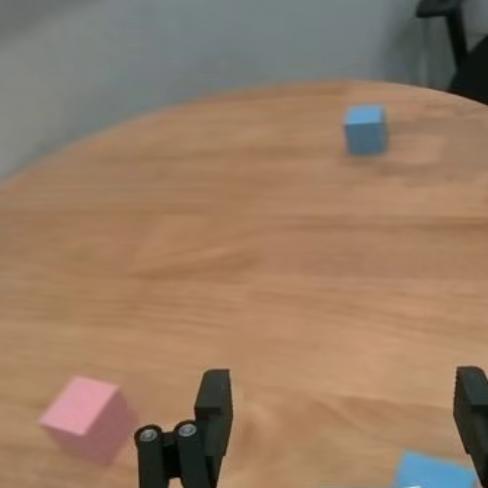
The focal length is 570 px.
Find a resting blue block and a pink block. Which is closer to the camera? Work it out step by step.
Resting blue block: pixel (366, 128), depth ≈ 46.4 cm
Pink block: pixel (91, 420), depth ≈ 28.1 cm
Compare the depths: 28.1 < 46.4
Answer: pink block
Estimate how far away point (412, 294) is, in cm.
34.5
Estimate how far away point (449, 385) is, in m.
0.290
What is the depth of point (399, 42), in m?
1.328
